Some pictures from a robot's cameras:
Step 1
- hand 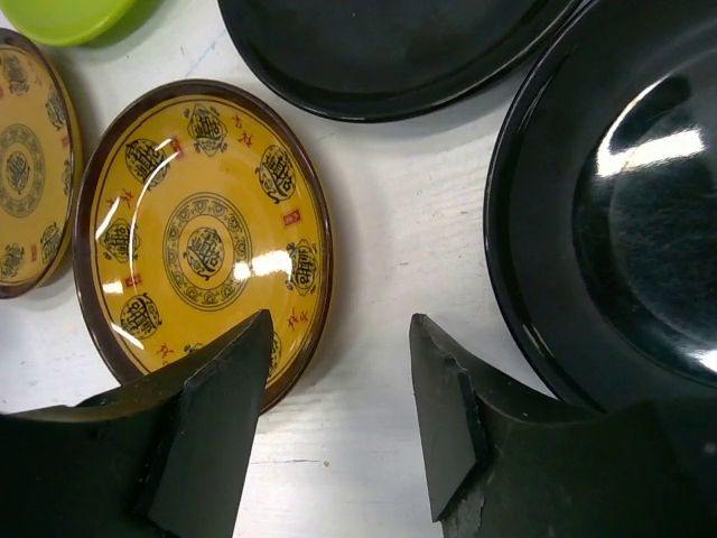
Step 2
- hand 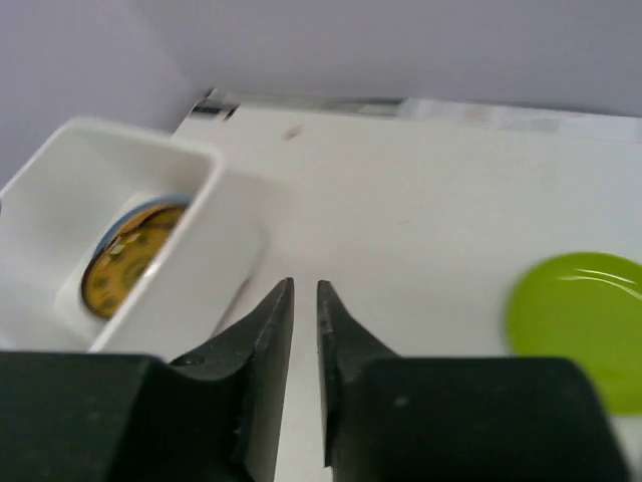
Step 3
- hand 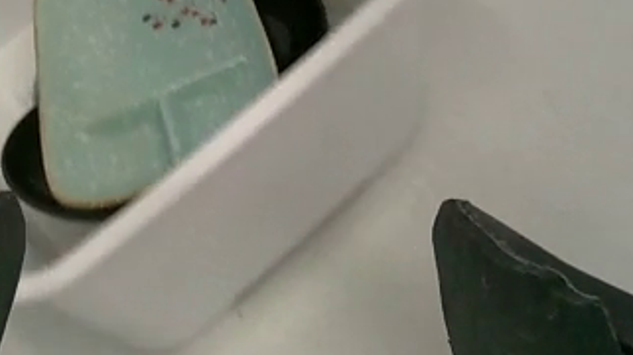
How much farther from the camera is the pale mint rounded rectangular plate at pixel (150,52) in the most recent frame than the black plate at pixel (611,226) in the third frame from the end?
33.4 centimetres
